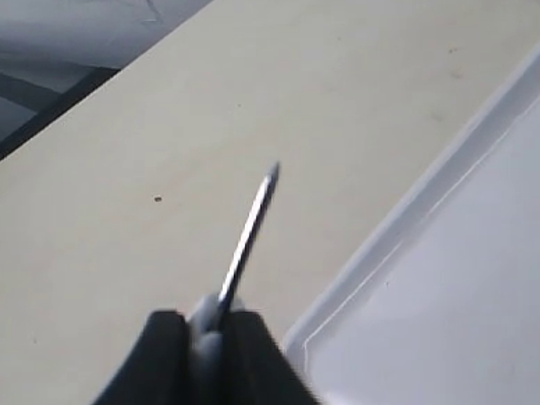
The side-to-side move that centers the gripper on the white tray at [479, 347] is 131 mm right.
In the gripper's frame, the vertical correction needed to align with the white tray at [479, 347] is 119 mm down.
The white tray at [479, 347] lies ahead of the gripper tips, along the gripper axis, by 176 mm.
